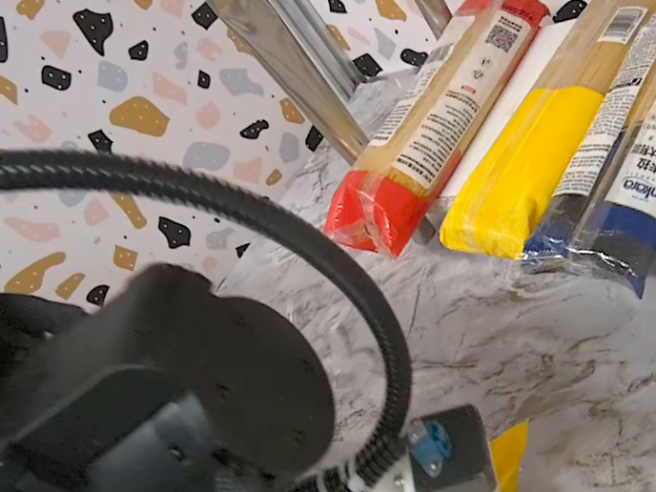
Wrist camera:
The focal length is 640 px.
<question>depth from camera for the spot at (74, 437)
In cm, please.</question>
<answer>about 19.3 cm</answer>
<question>How far off is the spot at (623, 362) from the spot at (265, 178) (cm)?</question>
<answer>about 65.0 cm</answer>
<question>Say how far the spot at (329, 8) is from the spot at (11, 406). In cm, please.</question>
<answer>about 81.2 cm</answer>
<question>Is the spot at (348, 133) in excess of 90 cm from the lens? Yes or no?</question>
<answer>no</answer>
<question>How far does the camera sit from the spot at (623, 362) (cm)?</question>
<answer>about 38.0 cm</answer>
<question>Length of the straight line joining the spot at (348, 133) and the spot at (74, 437) (cm)?</question>
<answer>about 40.3 cm</answer>
<question>10 cm — is the spot at (11, 406) closer than that to the camera? Yes or no?</question>
<answer>no</answer>
